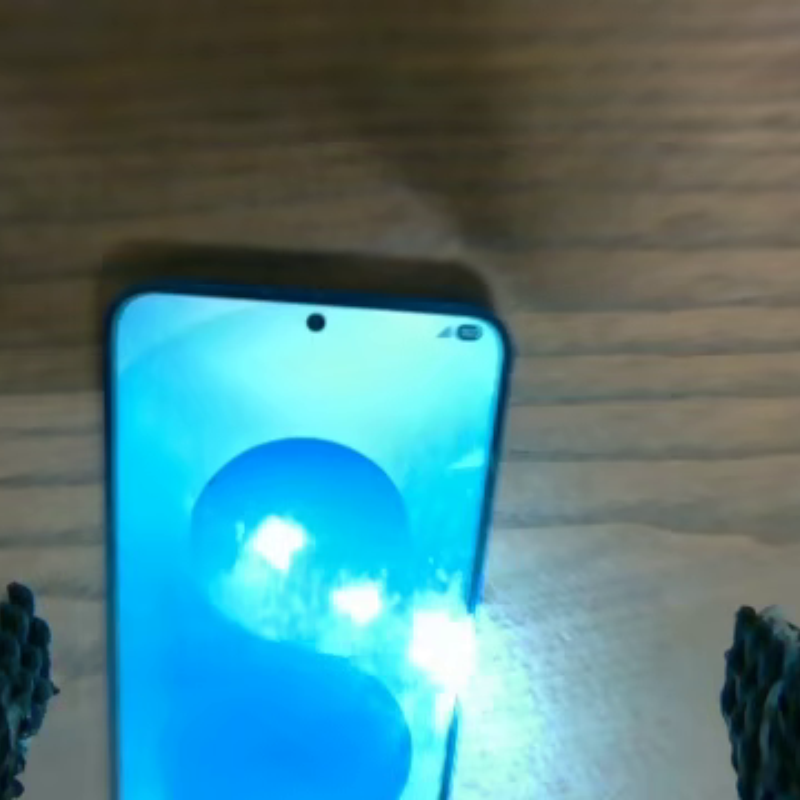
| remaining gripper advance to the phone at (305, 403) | 5 cm. |
